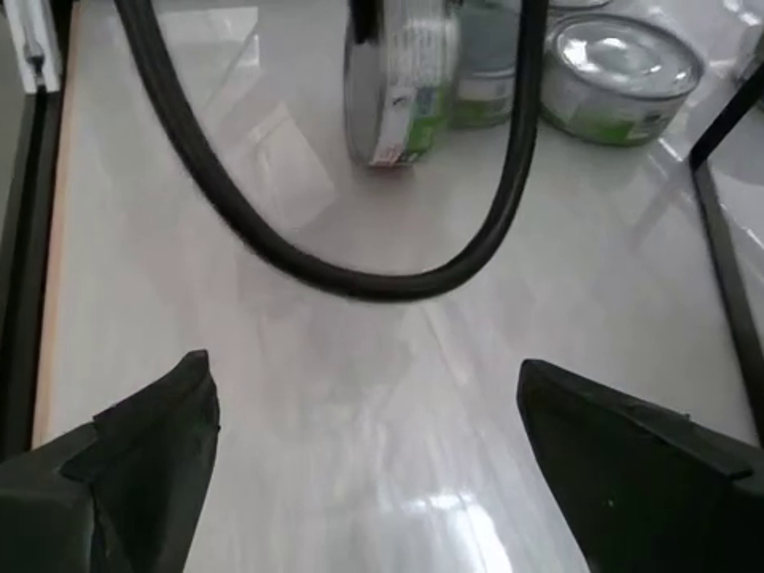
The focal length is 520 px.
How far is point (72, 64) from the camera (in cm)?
32.1
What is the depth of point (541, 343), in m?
0.222
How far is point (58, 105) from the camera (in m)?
0.288
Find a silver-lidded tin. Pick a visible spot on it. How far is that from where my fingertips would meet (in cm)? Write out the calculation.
Where the fingertips would meet: at (377, 376), depth ~ 10.9 cm
Silver-lidded tin: at (623, 74), depth ~ 28.2 cm
Ahead = object depth - fingertip depth = 28.2 - 10.9 = 17.3 cm
Right of the fingertips ~ 15.3 cm
Down from the fingertips ~ -13.7 cm
Total distance = sqrt(ahead**2 + right**2 + down**2) = sqrt(17.3**2 + 15.3**2 + (-13.7)**2) = 26.9 cm
